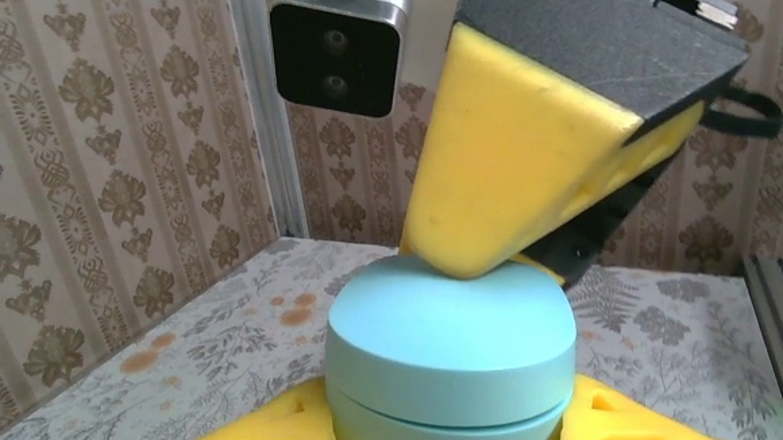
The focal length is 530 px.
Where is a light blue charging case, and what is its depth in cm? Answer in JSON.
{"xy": [448, 371], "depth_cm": 6.5}
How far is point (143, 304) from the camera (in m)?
0.70
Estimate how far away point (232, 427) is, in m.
0.07
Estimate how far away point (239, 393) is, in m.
0.54
